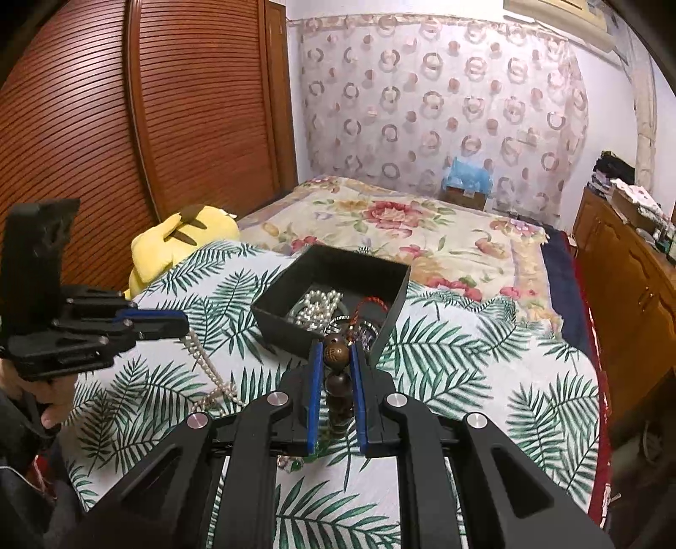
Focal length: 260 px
how far away is the open black box near 334,296 from the camera in this shot
(in mm) Answer in JSON. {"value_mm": 308}
Give me the depth of the surface at 333,362. (in mm) Answer in JSON. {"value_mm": 115}
How far is it from the bed near 486,380 over to the yellow plush toy near 182,241? (in mm) Answer in JSON. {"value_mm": 771}
From the camera's point of view, which is nearer: the yellow plush toy near 182,241 or the bed near 486,380? Answer in JSON. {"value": "bed"}
whether the cream floral quilt near 423,220 is farther from the viewer than the surface at 349,495
Answer in JSON. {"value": true}
Which of the blue-wrapped box near 467,182 and the surface at 302,358 is at the greater distance from the camera? Answer in JSON. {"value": "blue-wrapped box near 467,182"}
